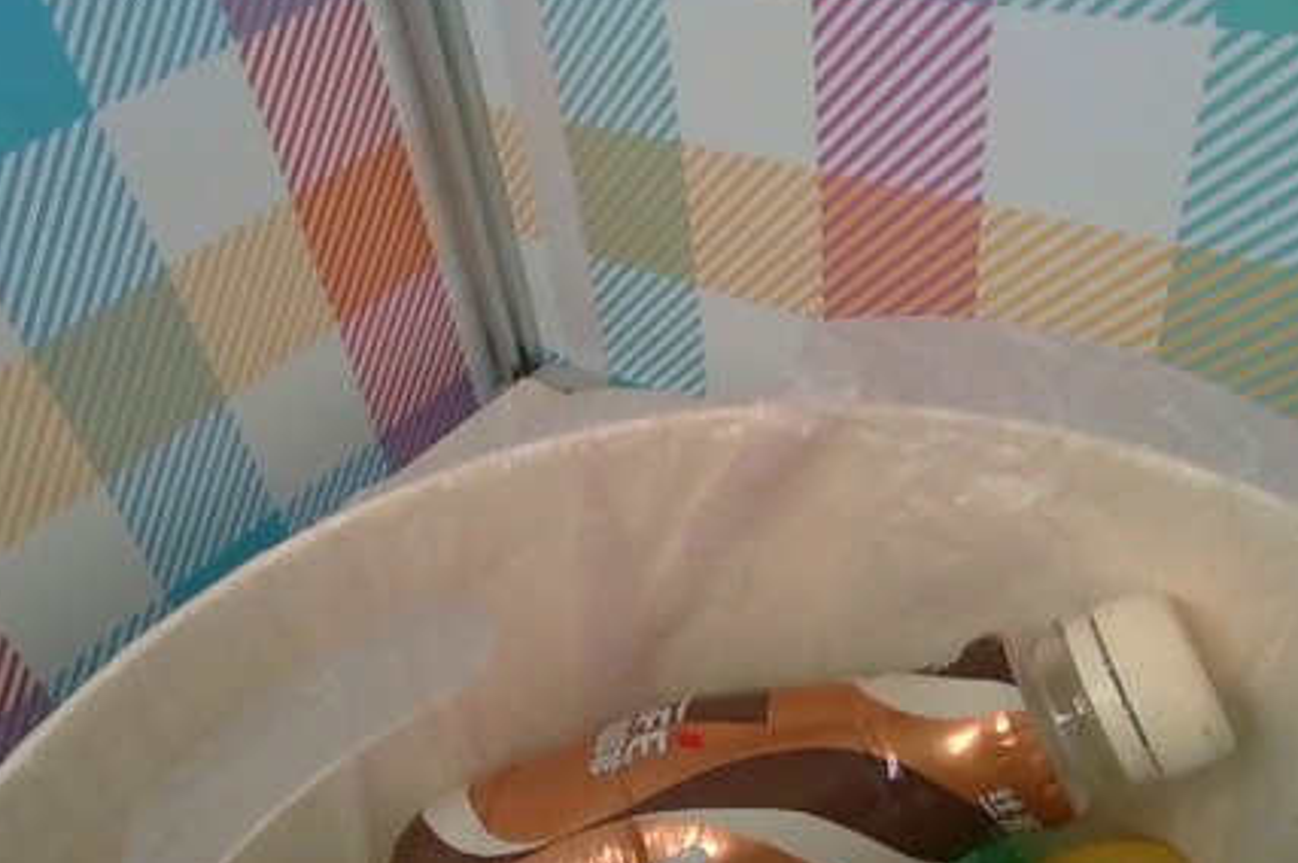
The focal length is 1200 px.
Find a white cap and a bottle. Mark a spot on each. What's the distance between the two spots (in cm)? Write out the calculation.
White cap: pixel (1150, 694), depth ≈ 20.1 cm
Bottle: pixel (752, 821), depth ≈ 21.7 cm
Gap in the image plane ≈ 7.0 cm
Depth gap = 21.7 - 20.1 = 1.6 cm
Distance = √(gap in the image plane² + depth gap²) = √(7.0² + 1.6²) = 7.2 cm
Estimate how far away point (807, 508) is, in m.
0.242
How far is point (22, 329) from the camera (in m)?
0.594
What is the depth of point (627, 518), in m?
0.248
